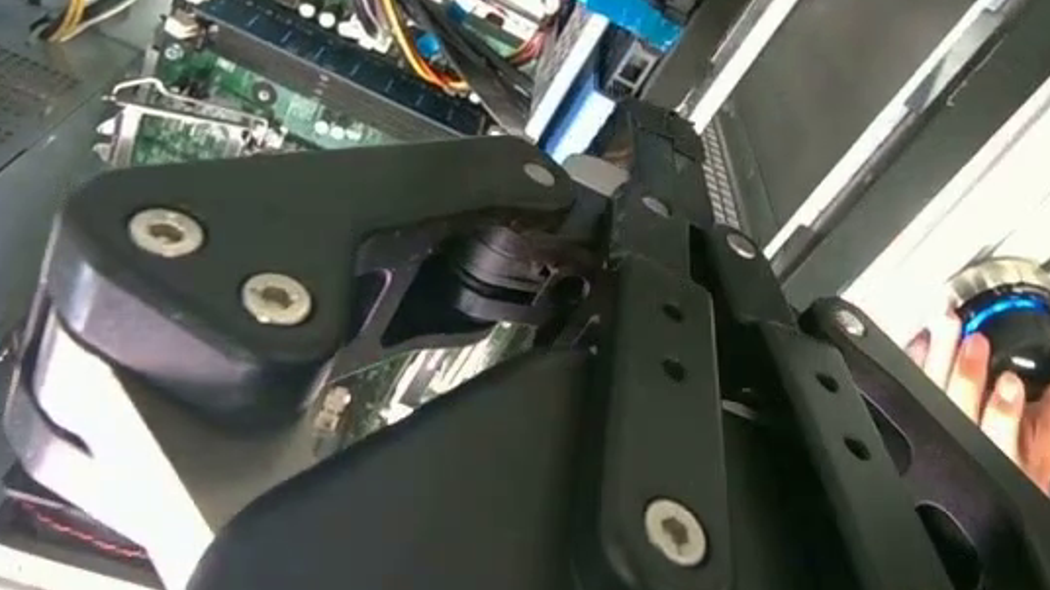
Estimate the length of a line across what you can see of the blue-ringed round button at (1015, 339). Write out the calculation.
Actual span ~ 7.5 cm
Endpoints: (998, 256), (1025, 389)
Apparent span = sqrt((1025 - 998)**2 + (389 - 256)**2) = 136 px
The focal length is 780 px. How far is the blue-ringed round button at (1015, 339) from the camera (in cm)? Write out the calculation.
Distance from the camera = focal length * actual span / apparent span = 780 * 7.5 / 136 = 43.0 cm
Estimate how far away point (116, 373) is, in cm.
6.5
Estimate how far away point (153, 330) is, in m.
0.063
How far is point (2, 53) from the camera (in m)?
0.325
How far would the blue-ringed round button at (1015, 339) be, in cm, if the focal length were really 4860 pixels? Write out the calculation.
Distance from the camera = focal length * actual span / apparent span = 4860 * 7.5 / 136 = 268.0 cm
